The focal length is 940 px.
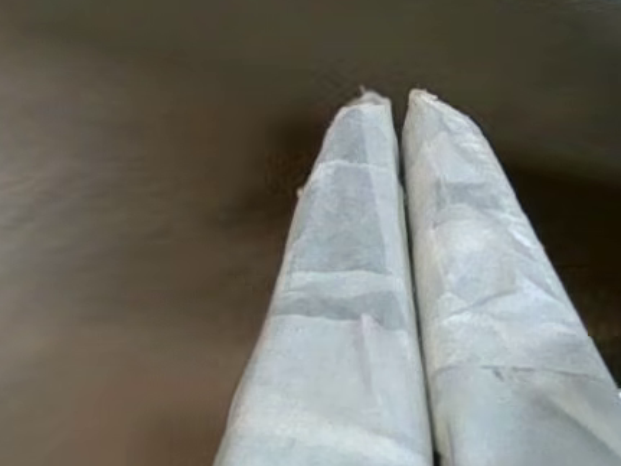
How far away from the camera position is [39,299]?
33.04 inches

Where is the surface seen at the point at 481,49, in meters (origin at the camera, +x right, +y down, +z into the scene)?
(0.064, -0.069, 0.348)

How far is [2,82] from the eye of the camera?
0.862 m

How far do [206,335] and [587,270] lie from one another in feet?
1.184

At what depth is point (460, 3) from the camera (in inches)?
12.52

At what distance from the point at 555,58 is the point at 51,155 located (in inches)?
23.88

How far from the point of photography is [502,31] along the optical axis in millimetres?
332

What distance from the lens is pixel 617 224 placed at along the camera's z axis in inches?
35.42

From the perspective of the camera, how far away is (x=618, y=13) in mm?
305

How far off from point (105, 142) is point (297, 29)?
53.7cm

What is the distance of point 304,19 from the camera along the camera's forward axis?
0.350 metres

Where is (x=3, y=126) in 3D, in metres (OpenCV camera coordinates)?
(-0.280, -0.098, 0.857)

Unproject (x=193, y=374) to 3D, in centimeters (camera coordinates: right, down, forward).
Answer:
(-10.3, 12.4, 84.6)

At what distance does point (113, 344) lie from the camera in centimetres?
84.1

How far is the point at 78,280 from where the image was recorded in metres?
0.845
